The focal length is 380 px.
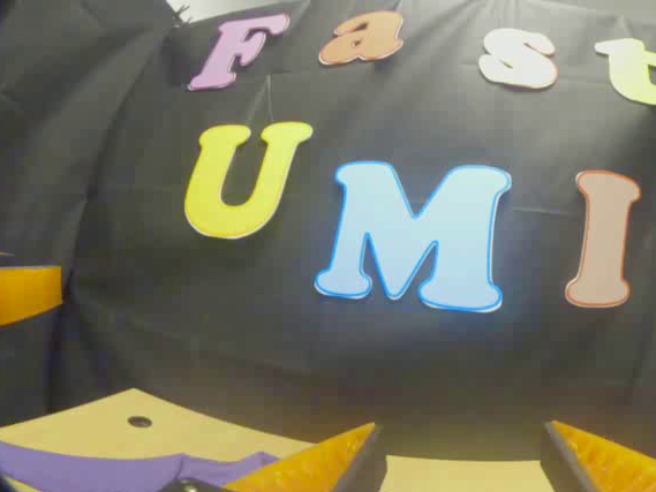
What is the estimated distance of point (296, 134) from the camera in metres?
0.811

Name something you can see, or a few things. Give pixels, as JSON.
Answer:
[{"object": "tan table", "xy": [87, 426]}]

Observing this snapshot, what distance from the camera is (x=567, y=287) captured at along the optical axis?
54.9 cm

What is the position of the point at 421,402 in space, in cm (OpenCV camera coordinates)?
(15.0, 32.4, 60.6)

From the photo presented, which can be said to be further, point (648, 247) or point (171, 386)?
point (171, 386)

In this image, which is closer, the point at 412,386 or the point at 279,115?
the point at 412,386

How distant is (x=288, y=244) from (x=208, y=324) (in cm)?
27.4

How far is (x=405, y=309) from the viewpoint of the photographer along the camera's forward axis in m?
0.639

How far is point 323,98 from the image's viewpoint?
82.8 cm

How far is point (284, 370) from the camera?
70.7cm

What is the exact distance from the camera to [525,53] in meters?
0.704

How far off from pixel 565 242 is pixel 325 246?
0.458m

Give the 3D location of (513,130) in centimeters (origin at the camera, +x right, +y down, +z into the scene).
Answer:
(36.2, -27.8, 65.9)

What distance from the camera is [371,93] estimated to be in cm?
79.0

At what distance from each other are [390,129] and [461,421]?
0.676 metres

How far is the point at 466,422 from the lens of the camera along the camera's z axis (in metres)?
0.574

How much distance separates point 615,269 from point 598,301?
3.07 inches

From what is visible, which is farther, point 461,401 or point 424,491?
point 461,401
